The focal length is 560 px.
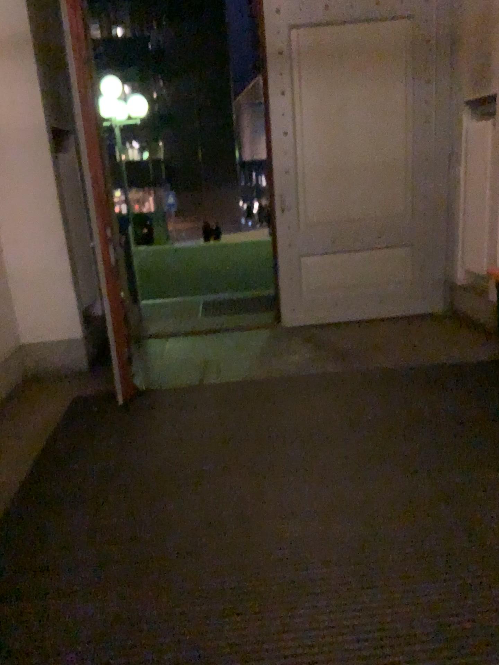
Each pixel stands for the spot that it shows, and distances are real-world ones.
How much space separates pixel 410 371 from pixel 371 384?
1.18 feet

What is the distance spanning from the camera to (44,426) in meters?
3.55

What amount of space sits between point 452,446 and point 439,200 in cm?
268

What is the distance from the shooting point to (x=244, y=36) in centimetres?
466

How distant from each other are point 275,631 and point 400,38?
4.39 metres

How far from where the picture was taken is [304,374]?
408 centimetres

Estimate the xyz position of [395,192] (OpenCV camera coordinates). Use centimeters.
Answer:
(127, -115, 484)

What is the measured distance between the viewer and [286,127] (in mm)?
4676

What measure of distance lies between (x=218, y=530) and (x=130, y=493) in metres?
0.56

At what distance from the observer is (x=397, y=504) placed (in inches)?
97.8

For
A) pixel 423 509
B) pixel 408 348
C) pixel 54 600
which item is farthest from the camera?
pixel 408 348

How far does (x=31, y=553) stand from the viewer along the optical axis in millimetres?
2332

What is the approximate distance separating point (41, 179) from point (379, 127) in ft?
9.00

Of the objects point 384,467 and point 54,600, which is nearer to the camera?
point 54,600

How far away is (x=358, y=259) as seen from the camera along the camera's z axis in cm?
499

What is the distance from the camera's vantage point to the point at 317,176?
4773 millimetres

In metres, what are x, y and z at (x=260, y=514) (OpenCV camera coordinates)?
(0.05, 0.84, 2.48)

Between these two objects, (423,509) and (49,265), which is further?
(49,265)

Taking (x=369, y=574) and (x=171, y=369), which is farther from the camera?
(x=171, y=369)

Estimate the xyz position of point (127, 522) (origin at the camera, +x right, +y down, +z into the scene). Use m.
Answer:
(-0.54, 0.88, 2.50)

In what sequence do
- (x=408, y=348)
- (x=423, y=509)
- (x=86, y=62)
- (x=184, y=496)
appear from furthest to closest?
(x=408, y=348) → (x=86, y=62) → (x=184, y=496) → (x=423, y=509)

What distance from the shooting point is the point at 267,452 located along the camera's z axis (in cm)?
302

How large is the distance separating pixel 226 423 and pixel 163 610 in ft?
4.87
